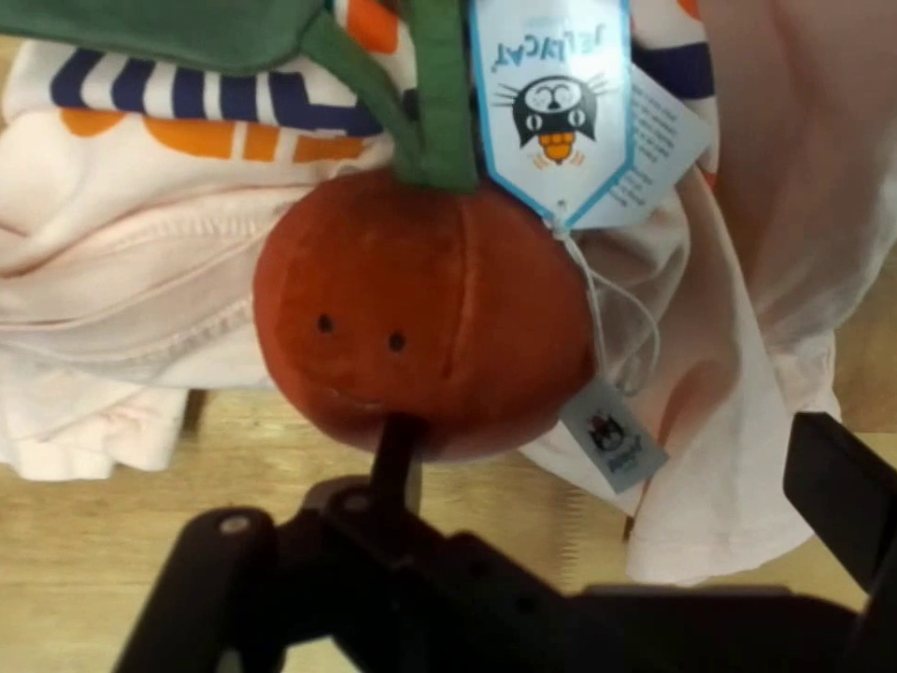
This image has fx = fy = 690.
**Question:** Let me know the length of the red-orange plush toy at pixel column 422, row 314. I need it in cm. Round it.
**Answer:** approx. 8cm

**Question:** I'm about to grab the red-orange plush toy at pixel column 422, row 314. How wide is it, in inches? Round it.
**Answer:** approx. 2in

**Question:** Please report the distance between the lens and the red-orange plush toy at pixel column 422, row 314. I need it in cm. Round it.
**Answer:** approx. 14cm

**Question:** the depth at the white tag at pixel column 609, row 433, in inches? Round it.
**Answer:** approx. 7in

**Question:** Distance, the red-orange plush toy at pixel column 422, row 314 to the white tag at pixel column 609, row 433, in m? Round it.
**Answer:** approx. 0.06m

